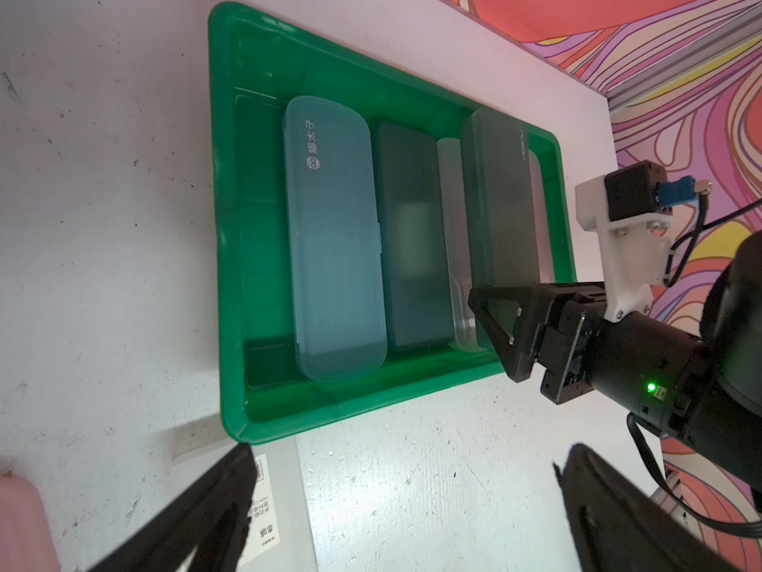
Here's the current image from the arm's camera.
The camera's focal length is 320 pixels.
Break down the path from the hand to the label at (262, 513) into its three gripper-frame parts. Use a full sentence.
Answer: Relative to the jaws and in their own frame, the label at (262, 513) is 93 mm to the left, 127 mm down and 56 mm forward.
